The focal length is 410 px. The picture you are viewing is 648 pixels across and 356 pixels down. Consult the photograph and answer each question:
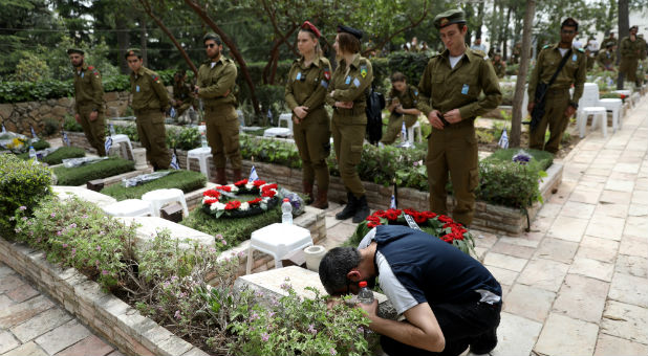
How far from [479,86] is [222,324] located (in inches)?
107

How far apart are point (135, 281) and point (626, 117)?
1117 cm

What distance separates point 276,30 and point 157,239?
7.39m

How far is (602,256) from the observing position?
3.59 metres

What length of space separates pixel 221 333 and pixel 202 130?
5.67 meters

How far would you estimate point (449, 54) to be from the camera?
11.5 feet

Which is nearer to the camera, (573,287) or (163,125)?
(573,287)

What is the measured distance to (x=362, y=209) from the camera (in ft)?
15.3

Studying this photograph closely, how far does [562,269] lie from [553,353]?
3.73 feet

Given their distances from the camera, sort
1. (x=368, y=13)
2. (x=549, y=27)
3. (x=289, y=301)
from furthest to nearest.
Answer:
(x=549, y=27)
(x=368, y=13)
(x=289, y=301)

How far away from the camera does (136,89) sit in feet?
20.1

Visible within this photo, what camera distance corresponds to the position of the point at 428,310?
174 centimetres

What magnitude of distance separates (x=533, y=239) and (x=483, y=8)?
76.6 feet

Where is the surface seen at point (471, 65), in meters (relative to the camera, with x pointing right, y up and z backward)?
(1.20, 0.92, -3.38)

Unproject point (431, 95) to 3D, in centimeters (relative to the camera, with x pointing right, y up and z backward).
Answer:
(98, 75, -378)

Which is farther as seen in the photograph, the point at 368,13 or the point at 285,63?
the point at 285,63

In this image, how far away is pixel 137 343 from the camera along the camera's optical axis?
2.33m

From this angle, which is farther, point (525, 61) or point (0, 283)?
point (525, 61)

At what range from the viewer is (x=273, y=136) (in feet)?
24.9

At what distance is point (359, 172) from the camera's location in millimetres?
5094

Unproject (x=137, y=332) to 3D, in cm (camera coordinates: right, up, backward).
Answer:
(-102, -85, -227)

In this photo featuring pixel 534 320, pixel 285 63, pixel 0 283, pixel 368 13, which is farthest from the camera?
pixel 285 63

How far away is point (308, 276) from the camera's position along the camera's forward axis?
2633 mm
